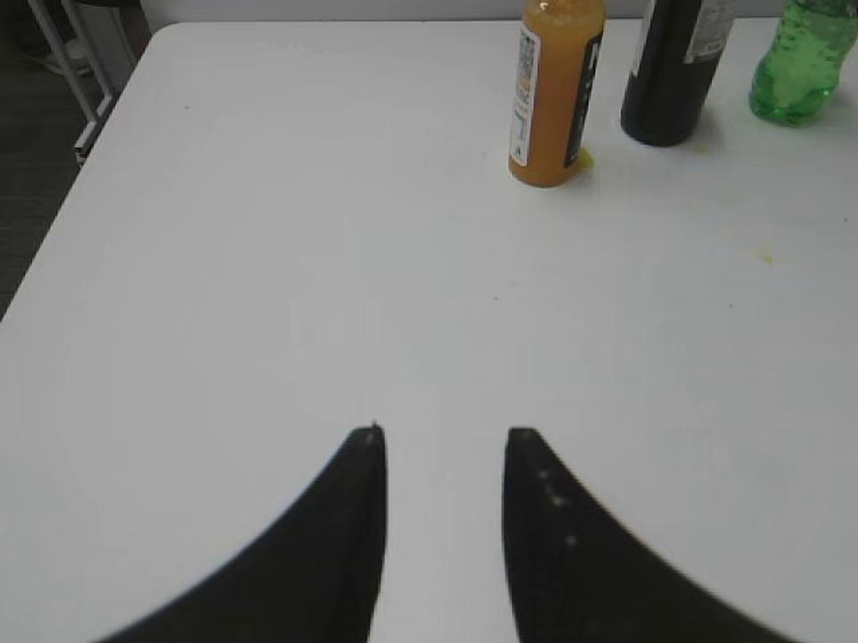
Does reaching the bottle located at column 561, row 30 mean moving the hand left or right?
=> To grasp the bottle located at column 561, row 30, the jaws have to slide right.
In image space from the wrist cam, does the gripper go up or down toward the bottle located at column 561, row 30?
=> From the wrist cam's viewpoint, getting the tool on the bottle located at column 561, row 30 means going up.
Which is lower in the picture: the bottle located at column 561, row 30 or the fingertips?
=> The fingertips are lower in the picture.
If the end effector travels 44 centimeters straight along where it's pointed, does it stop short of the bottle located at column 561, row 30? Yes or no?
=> no
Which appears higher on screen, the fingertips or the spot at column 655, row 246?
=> The spot at column 655, row 246 is higher in the frame.
